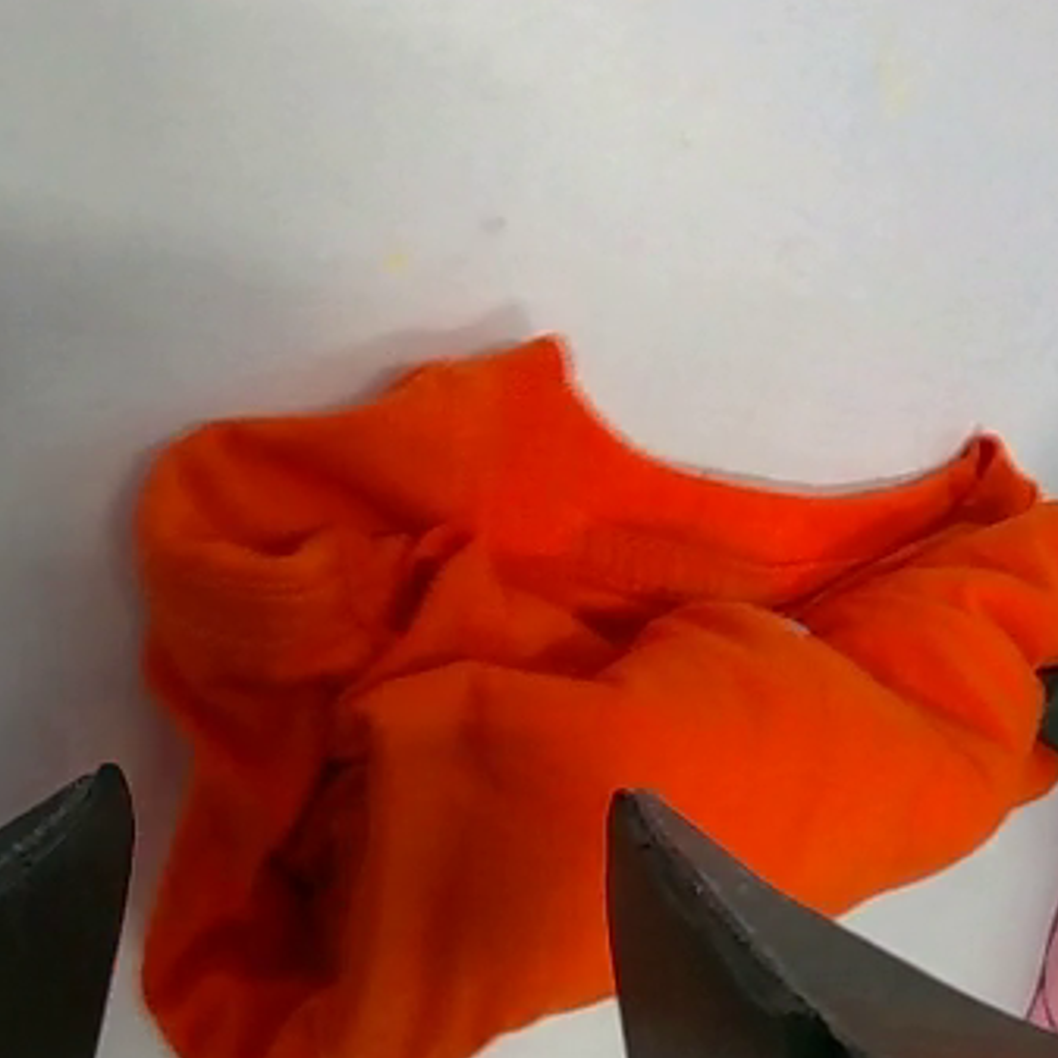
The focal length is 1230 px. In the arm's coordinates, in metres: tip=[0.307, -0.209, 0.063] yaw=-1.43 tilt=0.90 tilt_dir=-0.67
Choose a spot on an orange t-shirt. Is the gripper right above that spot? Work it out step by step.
Orange t-shirt: pixel (444, 616)
Where the gripper would land: (189, 722)
Gap right in the image ≈ 0.039 m
Gap up in the image ≈ 0.012 m
Image right, in the arm's axes = (cos(yaw), sin(yaw)) = (cos(-1.43), sin(-1.43)) = (0.140, -0.990)
Image up, in the arm's axes = (-sin(yaw), cos(yaw)) = (0.990, 0.140)
Move = gap right · image right + gap up · image up = 0.039 · (0.140, -0.990) + 0.012 · (0.990, 0.140) = (0.017, -0.037) m
New position = tip + move = (0.307, -0.209) + (0.017, -0.037) = (0.324, -0.246) m
Length of the move = √(0.017² + (-0.037)²) = 0.041 m
Lined up (within 0.02 m)? 0.041 ≥ 0.02, so no
